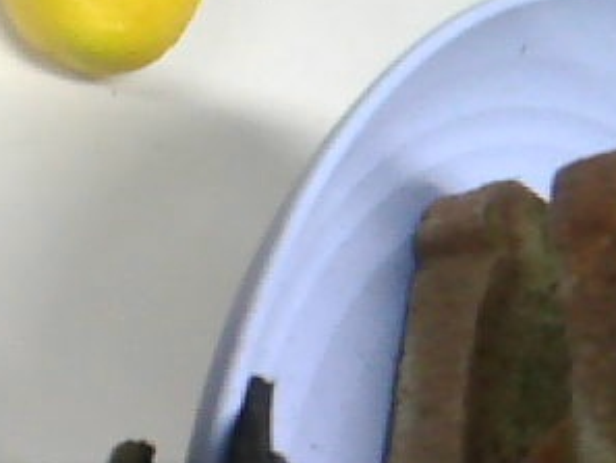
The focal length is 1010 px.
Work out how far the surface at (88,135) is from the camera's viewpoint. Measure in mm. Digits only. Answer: 292
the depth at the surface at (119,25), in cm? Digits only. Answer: 26.8
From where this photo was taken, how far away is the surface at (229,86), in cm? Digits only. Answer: 33.7
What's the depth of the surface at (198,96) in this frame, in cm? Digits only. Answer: 32.7
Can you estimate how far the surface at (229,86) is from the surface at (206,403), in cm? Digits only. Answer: 22.6
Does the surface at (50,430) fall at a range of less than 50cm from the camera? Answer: Yep.
